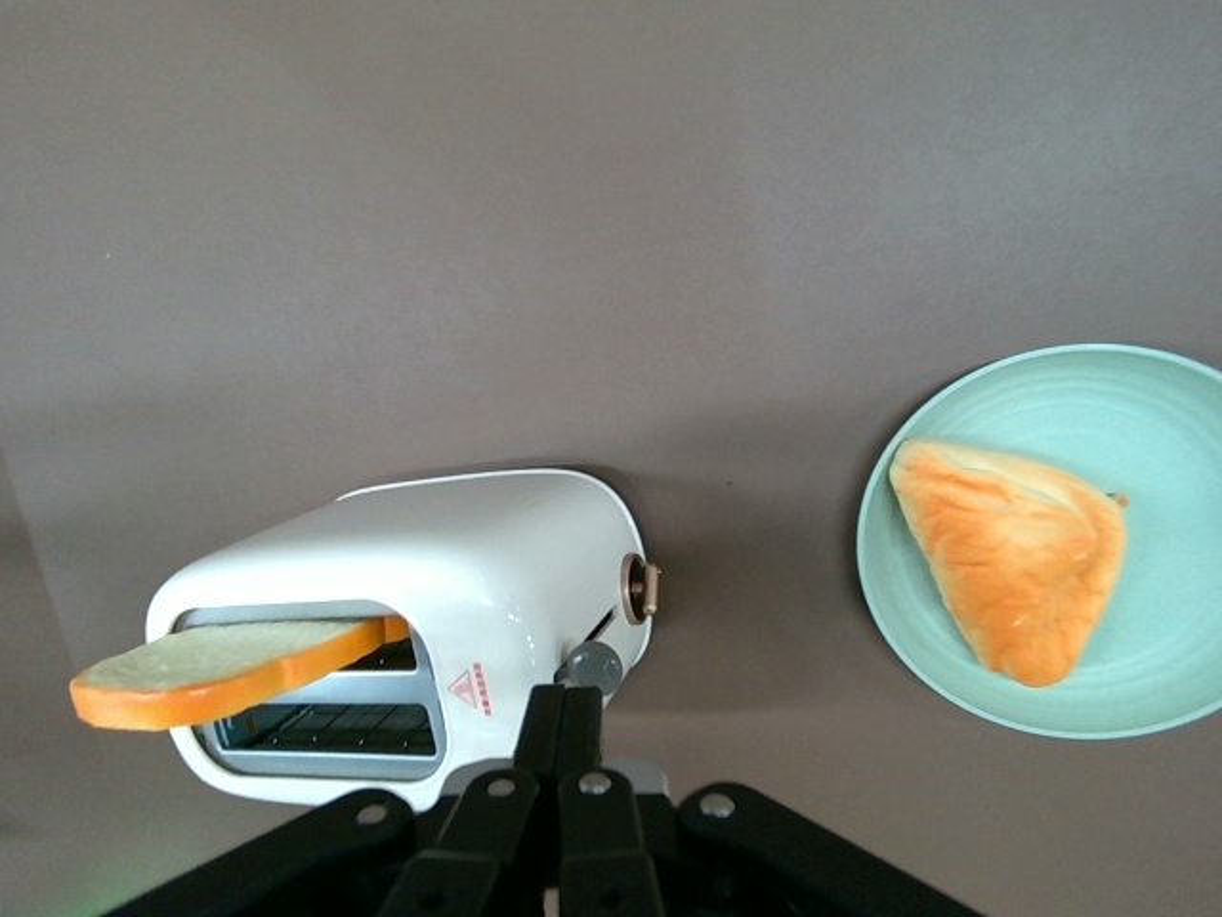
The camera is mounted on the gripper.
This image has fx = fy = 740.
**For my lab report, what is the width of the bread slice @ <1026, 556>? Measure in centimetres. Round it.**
around 11 centimeters

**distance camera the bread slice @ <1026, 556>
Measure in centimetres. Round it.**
around 33 centimeters

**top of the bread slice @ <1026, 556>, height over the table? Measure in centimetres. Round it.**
around 5 centimeters

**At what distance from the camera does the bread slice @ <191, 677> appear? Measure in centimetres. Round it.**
around 28 centimeters

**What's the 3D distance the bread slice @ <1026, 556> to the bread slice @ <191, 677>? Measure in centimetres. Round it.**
around 35 centimeters

